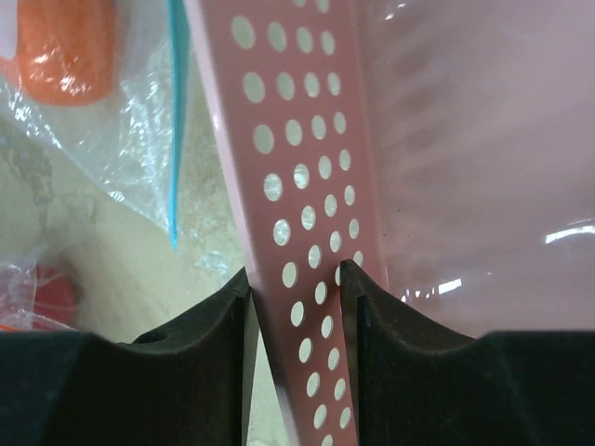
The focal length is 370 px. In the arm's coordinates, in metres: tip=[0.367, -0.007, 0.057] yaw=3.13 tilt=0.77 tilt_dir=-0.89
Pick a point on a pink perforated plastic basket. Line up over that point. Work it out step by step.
Pink perforated plastic basket: at (297, 158)
Spot straight below the gripper: (345, 236)
Offset right in the image ≈ 0.005 m, ignoring height (the point only appears left of the landing spot because of the viewpoint)
Offset up in the image ≈ 0.046 m
Image right, in the arm's axes = (cos(yaw), sin(yaw)) = (cos(3.13), sin(3.13)) = (-1.000, 0.012)
Image up, in the arm's axes = (-sin(yaw), cos(yaw)) = (-0.012, -1.000)
Move = offset right × image right + offset up × image up = 0.005 × (-1.000, 0.012) + 0.046 × (-0.012, -1.000) = (-0.006, -0.046) m
Goal = tip + move = (0.367, -0.007) + (-0.006, -0.046) = (0.361, -0.053) m
Distance to move = √((-0.006)² + (-0.046)²) = 0.046 m
Already lined up (within 0.02 m)? 0.046 ≥ 0.02, so no
